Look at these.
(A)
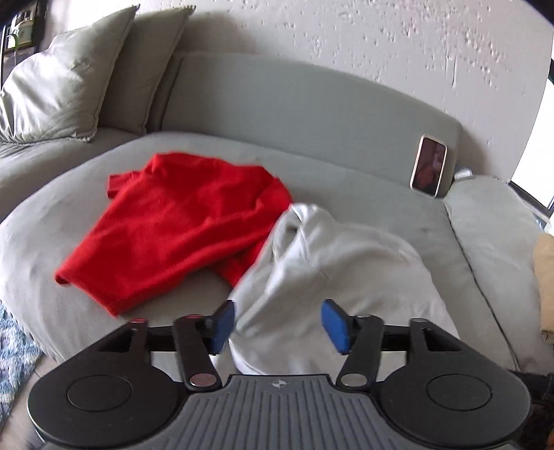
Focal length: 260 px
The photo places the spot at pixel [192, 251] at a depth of 22.9cm.
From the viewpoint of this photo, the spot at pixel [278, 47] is 61.9cm away.
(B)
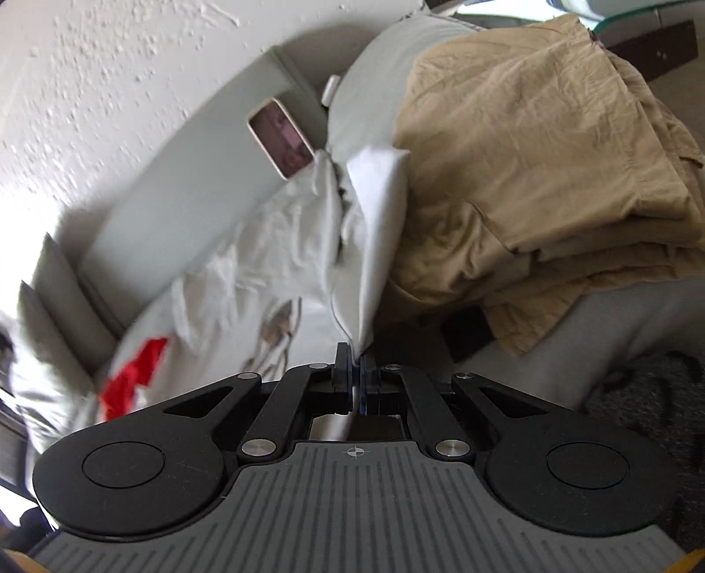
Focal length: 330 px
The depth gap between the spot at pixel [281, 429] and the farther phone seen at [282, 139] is 43.9cm.
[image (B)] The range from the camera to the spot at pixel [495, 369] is 14.5cm.
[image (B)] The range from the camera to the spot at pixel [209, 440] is 5.8cm.
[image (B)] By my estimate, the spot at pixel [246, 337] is 32.1cm from the camera.
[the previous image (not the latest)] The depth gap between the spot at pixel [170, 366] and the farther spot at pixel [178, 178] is 16.7cm.
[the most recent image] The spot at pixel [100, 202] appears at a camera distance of 67.2cm.
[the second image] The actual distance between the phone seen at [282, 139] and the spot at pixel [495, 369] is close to 50.2cm.
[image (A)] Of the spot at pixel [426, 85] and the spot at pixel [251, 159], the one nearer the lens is the spot at pixel [251, 159].
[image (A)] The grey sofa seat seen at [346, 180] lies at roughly 51.9cm from the camera.
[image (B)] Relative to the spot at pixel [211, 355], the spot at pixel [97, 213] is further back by 33.8cm.
